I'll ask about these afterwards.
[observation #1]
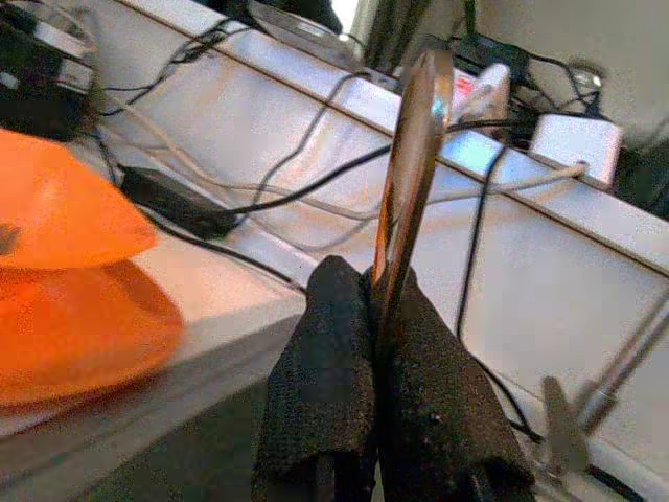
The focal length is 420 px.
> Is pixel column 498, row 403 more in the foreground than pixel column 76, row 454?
Yes.
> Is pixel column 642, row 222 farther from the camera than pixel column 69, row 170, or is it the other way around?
pixel column 642, row 222
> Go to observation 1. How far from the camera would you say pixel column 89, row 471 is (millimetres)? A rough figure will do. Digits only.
176
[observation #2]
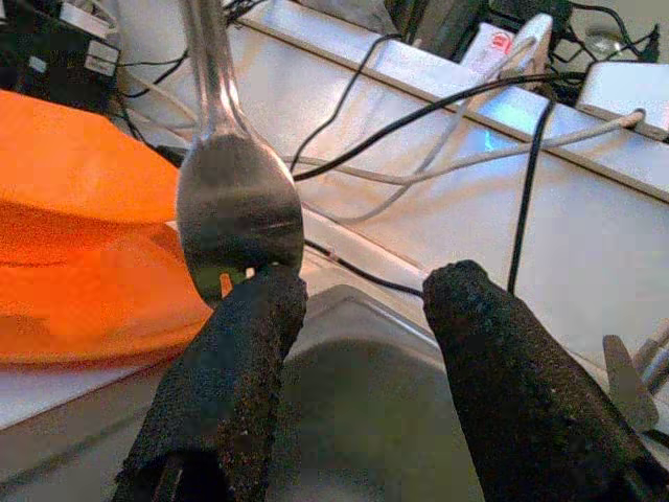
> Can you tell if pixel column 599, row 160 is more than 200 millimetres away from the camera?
Yes.
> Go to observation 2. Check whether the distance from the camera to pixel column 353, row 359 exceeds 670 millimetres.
No.
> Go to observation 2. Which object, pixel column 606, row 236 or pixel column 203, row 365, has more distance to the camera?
pixel column 606, row 236
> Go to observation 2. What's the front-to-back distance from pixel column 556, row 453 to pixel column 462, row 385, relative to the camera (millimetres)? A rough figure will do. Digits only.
22
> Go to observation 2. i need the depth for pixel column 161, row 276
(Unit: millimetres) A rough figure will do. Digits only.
264
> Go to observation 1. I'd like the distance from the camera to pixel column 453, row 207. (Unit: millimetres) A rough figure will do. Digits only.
430
